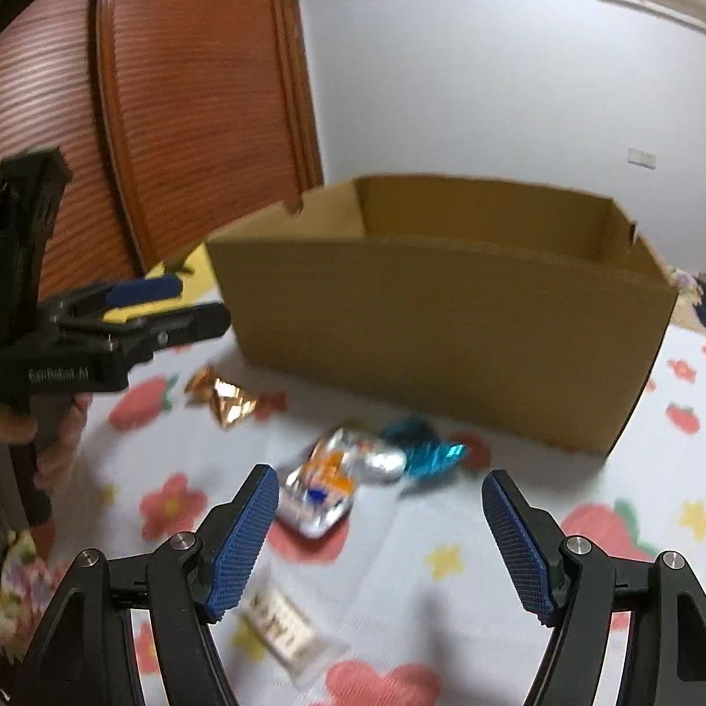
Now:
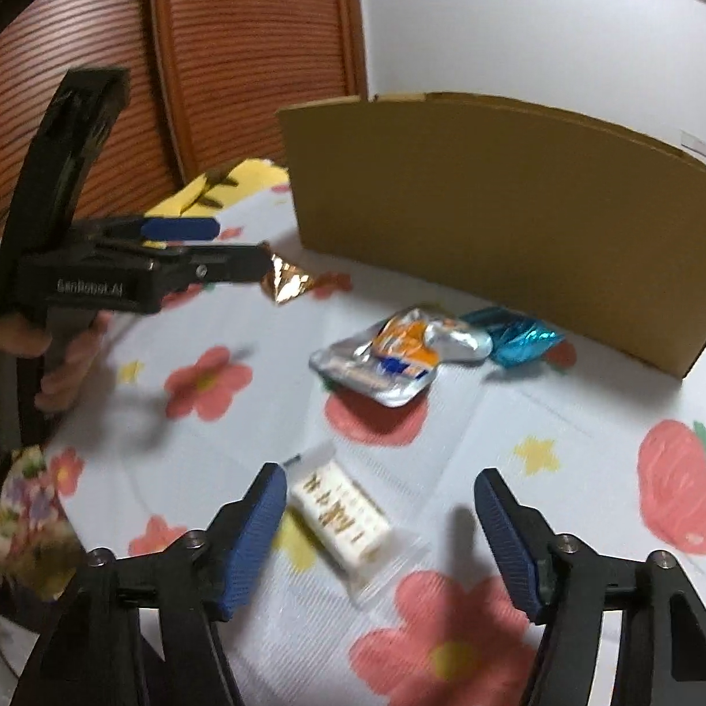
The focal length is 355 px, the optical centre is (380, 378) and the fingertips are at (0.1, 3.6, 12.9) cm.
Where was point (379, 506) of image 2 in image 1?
[306, 616]
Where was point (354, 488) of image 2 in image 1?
[286, 604]
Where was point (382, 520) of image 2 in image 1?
[308, 628]
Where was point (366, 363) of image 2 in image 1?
[295, 492]
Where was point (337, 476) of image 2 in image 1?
[273, 595]
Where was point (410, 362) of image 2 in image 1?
[329, 491]
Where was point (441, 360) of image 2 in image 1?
[359, 484]
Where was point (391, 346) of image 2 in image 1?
[314, 476]
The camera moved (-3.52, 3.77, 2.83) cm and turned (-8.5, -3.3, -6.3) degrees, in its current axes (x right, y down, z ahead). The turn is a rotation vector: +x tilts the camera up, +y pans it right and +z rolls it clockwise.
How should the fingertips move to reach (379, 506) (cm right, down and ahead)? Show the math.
Same point in image 1: (306, 616)
Lens distortion: too large to triangulate
Depth ≈ 13.0 cm
Right of the camera ≈ 0.0 cm
Down from the camera ≈ 4.9 cm
From the fingertips = (right, down, depth) - fingertips = (0.0, 4.9, 13.0) - (0.1, 3.6, 12.9) = (-0.1, 1.3, 0.1) cm
Between the fingers? maybe
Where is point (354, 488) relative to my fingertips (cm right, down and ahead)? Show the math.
Same point in image 1: (286, 604)
Lens distortion: too large to triangulate
Depth ≈ 12.2 cm
Right of the camera = (x - centre x) * depth / focal length = (354 - 380) * 12.2 / 355 = -0.9 cm
Down from the camera = (y - centre y) * depth / focal length = (488 - 378) * 12.2 / 355 = 3.8 cm
From the fingertips = (right, down, depth) - fingertips = (-0.9, 3.8, 12.2) - (0.1, 3.6, 12.9) = (-1.0, 0.2, -0.7) cm
Between the fingers? yes
